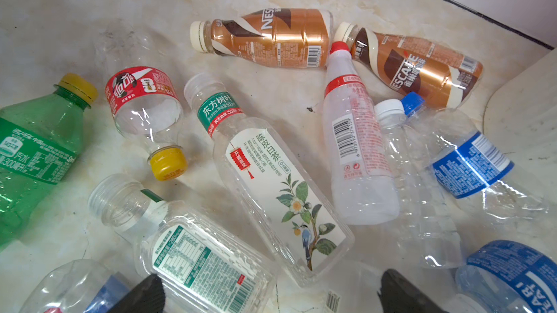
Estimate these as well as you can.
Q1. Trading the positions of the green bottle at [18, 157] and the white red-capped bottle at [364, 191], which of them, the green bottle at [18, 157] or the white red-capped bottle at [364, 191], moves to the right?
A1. the green bottle

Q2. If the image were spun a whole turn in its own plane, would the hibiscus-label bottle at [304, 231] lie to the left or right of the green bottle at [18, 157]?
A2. right

